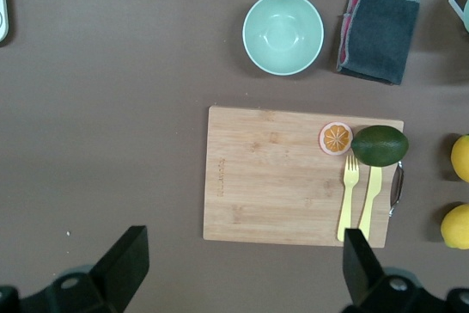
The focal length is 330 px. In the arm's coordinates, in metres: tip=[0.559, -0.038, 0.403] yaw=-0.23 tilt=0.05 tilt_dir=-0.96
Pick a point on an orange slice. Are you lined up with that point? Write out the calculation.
Orange slice: pixel (336, 135)
Spot straight below the gripper: (253, 116)
Error right in the image ≈ 0.138 m
Error up in the image ≈ -0.035 m
Image right, in the arm's axes = (cos(yaw), sin(yaw)) = (cos(-0.23), sin(-0.23)) = (0.974, -0.228)
Image up, in the arm's axes = (-sin(yaw), cos(yaw)) = (0.228, 0.974)
Move = error right × image right + error up × image up = 0.138 × (0.974, -0.228) + (-0.035) × (0.228, 0.974) = (0.126, -0.066) m
New position = tip + move = (0.559, -0.038) + (0.126, -0.066) = (0.685, -0.104) m
Distance to move = √(0.126² + (-0.066)²) = 0.142 m
Lined up (within 0.02 m)? 0.142 ≥ 0.02, so no
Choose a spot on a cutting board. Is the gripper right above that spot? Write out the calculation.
Cutting board: pixel (273, 191)
Spot straight below the gripper: (253, 116)
Error right in the image ≈ 0.031 m
Error up in the image ≈ -0.132 m
Image right, in the arm's axes = (cos(yaw), sin(yaw)) = (cos(-0.23), sin(-0.23)) = (0.974, -0.228)
Image up, in the arm's axes = (-sin(yaw), cos(yaw)) = (0.228, 0.974)
Move = error right × image right + error up × image up = 0.031 × (0.974, -0.228) + (-0.132) × (0.228, 0.974) = (0.000, -0.136) m
New position = tip + move = (0.559, -0.038) + (0.000, -0.136) = (0.559, -0.174) m
Distance to move = √(0.000² + (-0.136)²) = 0.136 m
Lined up (within 0.02 m)? 0.136 ≥ 0.02, so no
